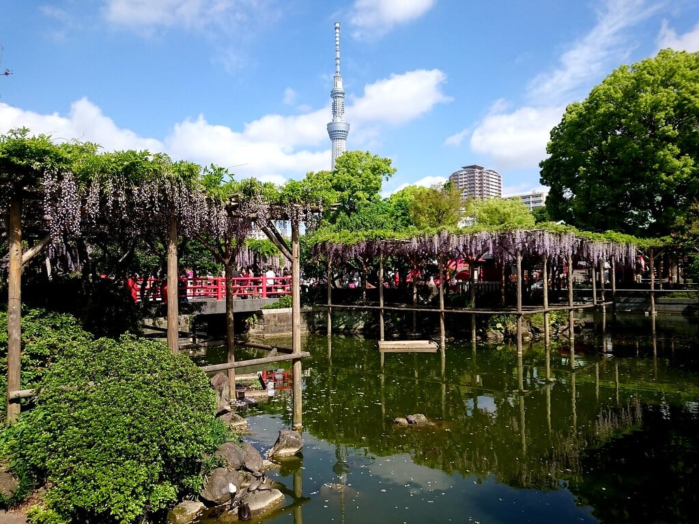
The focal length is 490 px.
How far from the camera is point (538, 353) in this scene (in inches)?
643

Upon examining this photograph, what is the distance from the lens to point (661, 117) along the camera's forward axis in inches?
985

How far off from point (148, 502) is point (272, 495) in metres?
1.54

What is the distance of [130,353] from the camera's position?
19.0 feet

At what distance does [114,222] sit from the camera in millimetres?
9914

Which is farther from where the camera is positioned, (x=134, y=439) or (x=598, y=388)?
(x=598, y=388)

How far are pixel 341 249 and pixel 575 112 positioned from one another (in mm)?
18644

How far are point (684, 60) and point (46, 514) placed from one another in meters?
31.9

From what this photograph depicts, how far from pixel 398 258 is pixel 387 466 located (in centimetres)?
1684

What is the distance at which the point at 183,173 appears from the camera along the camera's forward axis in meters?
7.38

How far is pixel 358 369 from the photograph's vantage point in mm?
14398

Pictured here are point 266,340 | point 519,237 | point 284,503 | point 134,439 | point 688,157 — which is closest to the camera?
point 134,439

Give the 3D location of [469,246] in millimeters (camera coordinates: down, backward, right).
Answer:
(-536, -17141, 4181)

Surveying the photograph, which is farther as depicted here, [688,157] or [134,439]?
[688,157]

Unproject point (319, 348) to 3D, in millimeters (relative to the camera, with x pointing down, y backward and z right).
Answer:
(3209, -18250, -1129)

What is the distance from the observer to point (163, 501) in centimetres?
543

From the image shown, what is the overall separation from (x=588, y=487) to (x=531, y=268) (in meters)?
19.9

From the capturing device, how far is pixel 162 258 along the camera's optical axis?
493 inches

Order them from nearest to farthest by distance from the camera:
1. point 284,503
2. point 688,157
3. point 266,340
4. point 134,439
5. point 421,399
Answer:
point 134,439
point 284,503
point 421,399
point 266,340
point 688,157

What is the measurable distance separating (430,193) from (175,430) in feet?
87.7

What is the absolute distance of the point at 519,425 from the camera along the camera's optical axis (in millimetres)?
9133

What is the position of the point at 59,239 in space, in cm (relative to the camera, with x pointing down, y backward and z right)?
(-41, -883, -522)

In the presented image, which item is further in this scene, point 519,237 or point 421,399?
point 519,237
